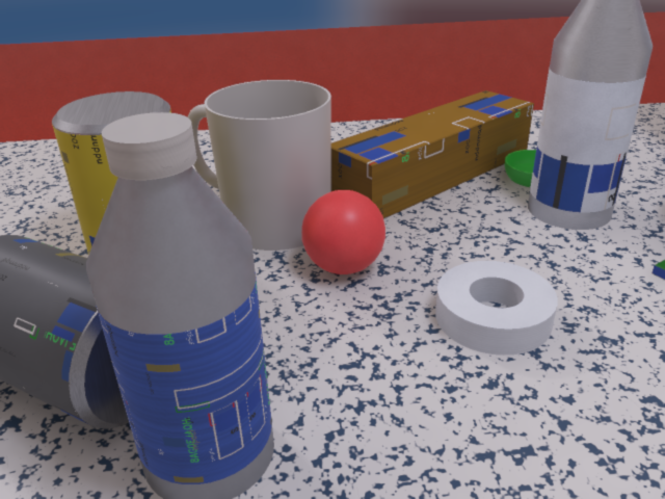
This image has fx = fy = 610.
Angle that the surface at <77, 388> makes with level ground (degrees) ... 81°
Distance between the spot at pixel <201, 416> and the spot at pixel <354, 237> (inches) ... 7 inches
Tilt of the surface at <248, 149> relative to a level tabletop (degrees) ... 88°
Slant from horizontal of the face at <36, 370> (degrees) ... 75°
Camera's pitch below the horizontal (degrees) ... 31°
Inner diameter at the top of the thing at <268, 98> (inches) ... 3 inches
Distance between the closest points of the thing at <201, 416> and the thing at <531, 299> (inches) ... 5 inches
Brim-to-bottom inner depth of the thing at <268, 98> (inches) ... 4 inches
